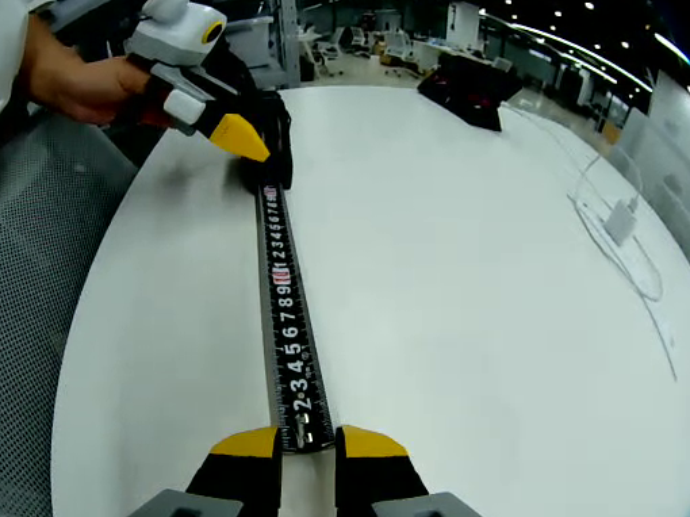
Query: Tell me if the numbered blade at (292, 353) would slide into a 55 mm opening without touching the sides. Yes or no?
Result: yes
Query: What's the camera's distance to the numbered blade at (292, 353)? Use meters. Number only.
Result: 0.142
